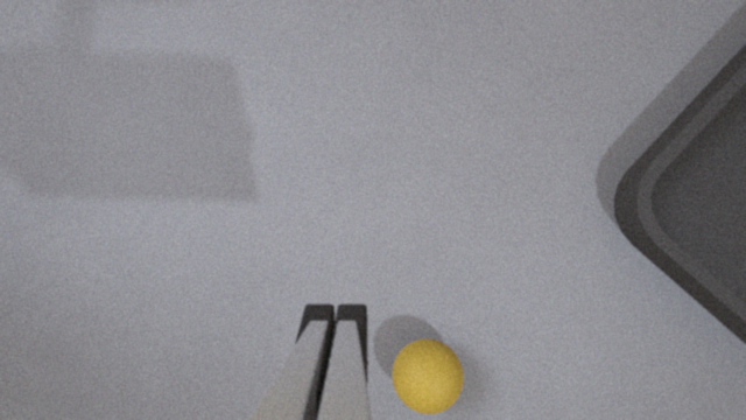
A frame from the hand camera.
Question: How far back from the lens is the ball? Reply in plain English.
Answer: About 0.223 meters from the camera.

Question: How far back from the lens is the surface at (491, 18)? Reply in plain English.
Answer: About 0.268 meters from the camera.

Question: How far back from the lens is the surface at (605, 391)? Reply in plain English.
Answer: About 0.251 meters from the camera.

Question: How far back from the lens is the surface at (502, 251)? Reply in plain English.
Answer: About 0.260 meters from the camera.

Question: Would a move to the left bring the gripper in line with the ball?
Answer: no

